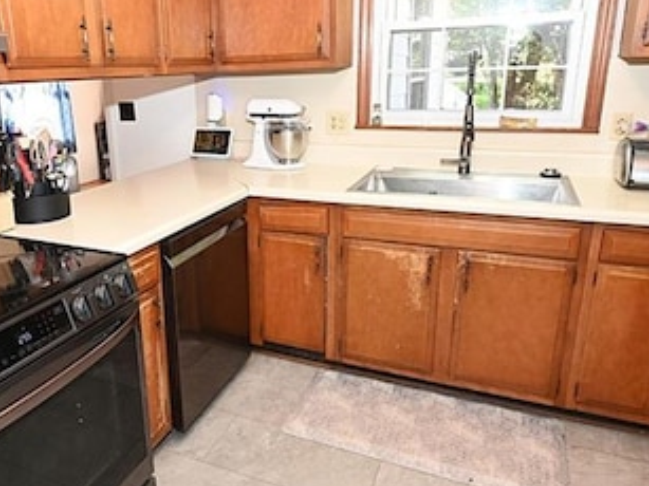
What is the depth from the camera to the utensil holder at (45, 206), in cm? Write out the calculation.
Opposite edges: (14, 210), (71, 206)
Real span parallel to the image plane ≈ 19.5 cm
Apparent span = √((71 − 14)² + (210 − 206)²) = 57 px
Focal length ≈ 540 px
Depth = focal length × real span / apparent span = 540 × 19.5 / 57 = 184.7 cm
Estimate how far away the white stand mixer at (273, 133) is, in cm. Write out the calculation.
Opposite edges: (276, 98), (276, 168)
Real span parallel to the image plane ≈ 34.3 cm
Apparent span = 168 − 98 = 70 px
Depth = focal length × real span / apparent span = 540 × 34.3 / 70 = 264.6 cm
